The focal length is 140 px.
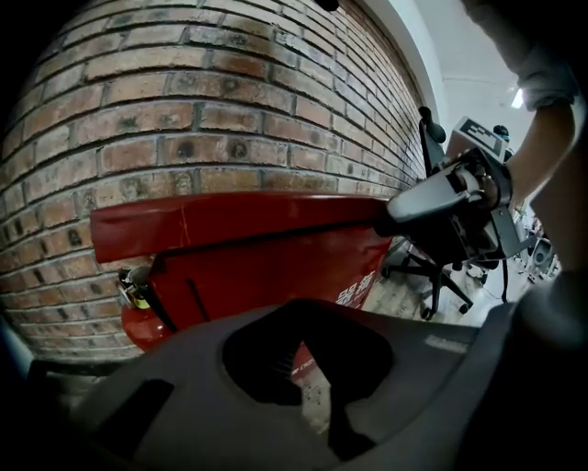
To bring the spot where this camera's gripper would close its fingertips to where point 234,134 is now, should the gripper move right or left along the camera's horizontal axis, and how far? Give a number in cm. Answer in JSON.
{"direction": "left", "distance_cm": 12.1}

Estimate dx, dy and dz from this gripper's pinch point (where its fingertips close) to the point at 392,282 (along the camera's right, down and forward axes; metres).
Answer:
(0.648, 0.280, 0.697)

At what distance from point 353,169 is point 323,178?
0.482 feet

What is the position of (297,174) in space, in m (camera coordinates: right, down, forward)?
(0.002, -0.144, 0.318)

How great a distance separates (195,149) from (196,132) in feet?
0.100

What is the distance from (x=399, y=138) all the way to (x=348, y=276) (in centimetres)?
86.1

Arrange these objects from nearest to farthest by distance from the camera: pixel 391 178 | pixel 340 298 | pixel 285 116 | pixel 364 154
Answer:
pixel 340 298
pixel 285 116
pixel 364 154
pixel 391 178

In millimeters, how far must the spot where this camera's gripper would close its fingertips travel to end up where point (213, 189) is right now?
241

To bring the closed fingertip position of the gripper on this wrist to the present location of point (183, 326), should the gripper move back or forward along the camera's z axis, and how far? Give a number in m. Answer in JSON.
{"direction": "back", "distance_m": 0.036}

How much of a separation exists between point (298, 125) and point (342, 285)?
33.5cm

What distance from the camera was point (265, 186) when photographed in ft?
0.935

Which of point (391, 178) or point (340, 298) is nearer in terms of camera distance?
point (340, 298)

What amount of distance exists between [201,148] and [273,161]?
0.464 ft

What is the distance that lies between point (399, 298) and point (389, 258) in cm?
53.7

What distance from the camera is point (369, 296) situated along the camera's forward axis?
0.711 metres

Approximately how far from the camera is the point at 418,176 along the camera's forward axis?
103.9 centimetres

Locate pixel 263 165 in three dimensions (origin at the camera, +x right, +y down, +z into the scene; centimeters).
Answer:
(-6.8, -14.2, 26.3)

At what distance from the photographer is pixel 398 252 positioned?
123.0 cm

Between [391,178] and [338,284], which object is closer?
[338,284]

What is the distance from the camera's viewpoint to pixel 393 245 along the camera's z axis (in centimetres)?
116.0

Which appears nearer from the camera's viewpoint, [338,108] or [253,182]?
[253,182]

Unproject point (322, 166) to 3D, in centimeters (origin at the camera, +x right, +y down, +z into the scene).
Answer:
(6.9, -18.3, 35.2)

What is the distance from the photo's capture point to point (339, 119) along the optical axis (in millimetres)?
321

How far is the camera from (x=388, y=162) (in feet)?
1.857

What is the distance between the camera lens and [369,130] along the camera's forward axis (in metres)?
0.410

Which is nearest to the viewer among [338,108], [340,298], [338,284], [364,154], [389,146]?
[338,284]

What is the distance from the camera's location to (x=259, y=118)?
21.8cm
